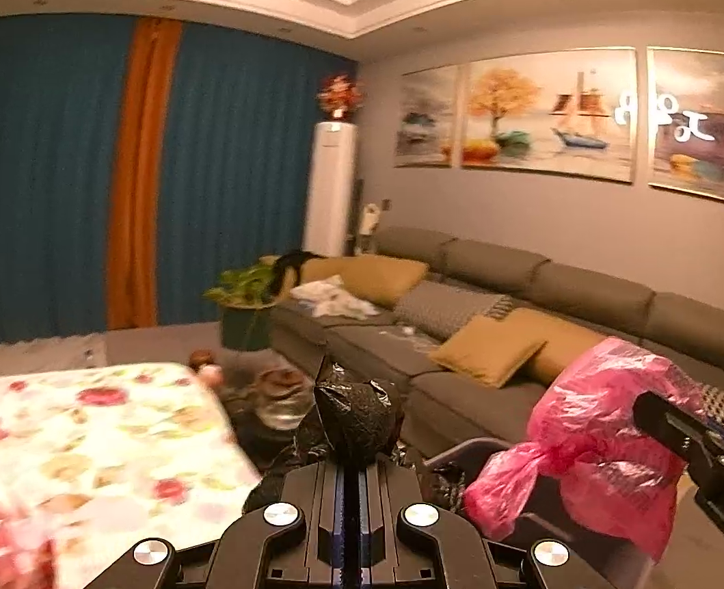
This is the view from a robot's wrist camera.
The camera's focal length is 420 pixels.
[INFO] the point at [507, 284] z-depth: 2.19m
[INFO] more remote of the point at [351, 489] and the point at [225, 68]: The point at [225, 68]
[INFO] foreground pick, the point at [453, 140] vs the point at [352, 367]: The point at [352, 367]
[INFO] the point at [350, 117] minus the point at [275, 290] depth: 0.61m
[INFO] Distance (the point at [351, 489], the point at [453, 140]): 2.93m
